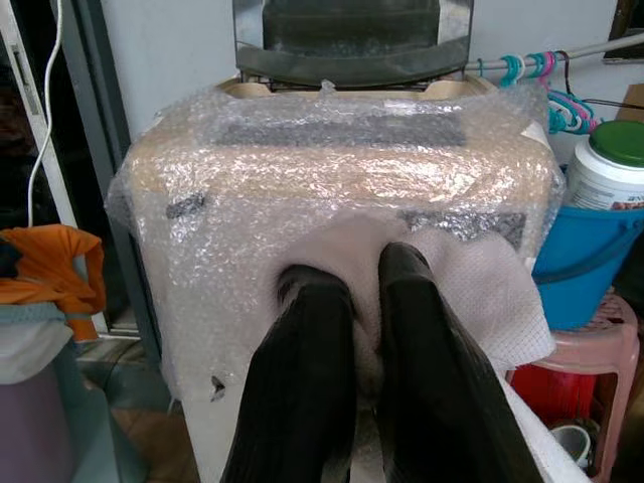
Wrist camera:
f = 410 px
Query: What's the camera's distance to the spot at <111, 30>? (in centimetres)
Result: 94.9 centimetres
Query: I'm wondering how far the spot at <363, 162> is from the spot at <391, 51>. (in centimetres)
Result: 40.0 centimetres
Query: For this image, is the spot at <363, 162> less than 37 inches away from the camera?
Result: yes
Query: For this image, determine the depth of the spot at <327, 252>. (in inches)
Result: 3.1 inches
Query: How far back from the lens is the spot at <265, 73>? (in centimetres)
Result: 77.7 centimetres
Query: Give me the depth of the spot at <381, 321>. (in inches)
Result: 2.8 inches
